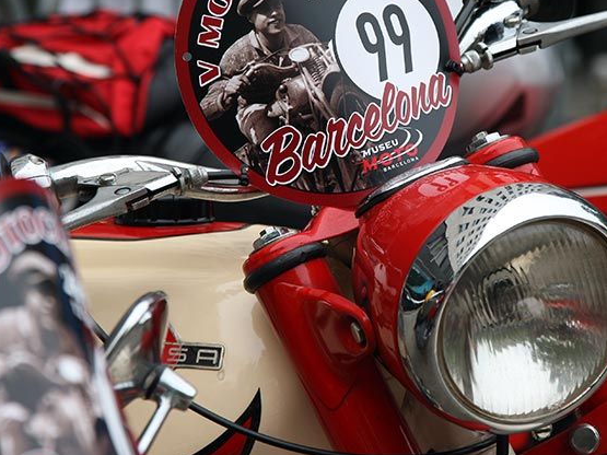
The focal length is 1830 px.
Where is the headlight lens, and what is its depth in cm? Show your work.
Location: (515, 306)
Endpoints: (445, 411), (587, 203)
Apparent span = √((587 − 445)² + (411 − 203)²) = 252 px
True span ≈ 14.6 cm
Distance = focal length × true span ÷ apparent span = 1830 × 14.6 ÷ 252 = 106.0 cm
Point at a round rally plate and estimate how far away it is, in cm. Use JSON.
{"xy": [317, 54], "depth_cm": 114.7}
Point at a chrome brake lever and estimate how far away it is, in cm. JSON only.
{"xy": [579, 25], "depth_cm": 122.4}
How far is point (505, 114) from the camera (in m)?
2.078
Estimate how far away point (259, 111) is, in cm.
113.8
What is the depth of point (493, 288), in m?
1.059
